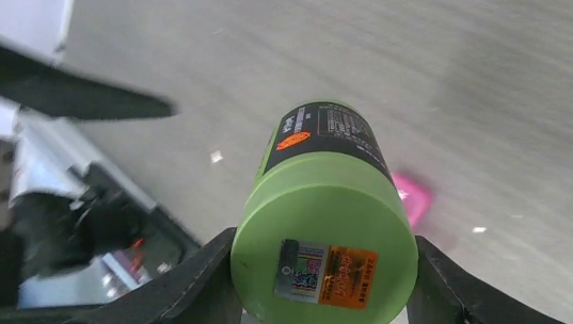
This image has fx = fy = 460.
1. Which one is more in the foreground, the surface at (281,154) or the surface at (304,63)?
Checking the surface at (281,154) against the surface at (304,63), the one with less depth is the surface at (281,154).
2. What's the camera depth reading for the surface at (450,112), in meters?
From the viewpoint of this photo, the surface at (450,112) is 0.334 metres away.
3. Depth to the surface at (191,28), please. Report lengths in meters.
The depth of the surface at (191,28) is 0.499 metres.
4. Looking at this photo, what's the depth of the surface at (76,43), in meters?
The distance from the camera to the surface at (76,43) is 0.637 metres.
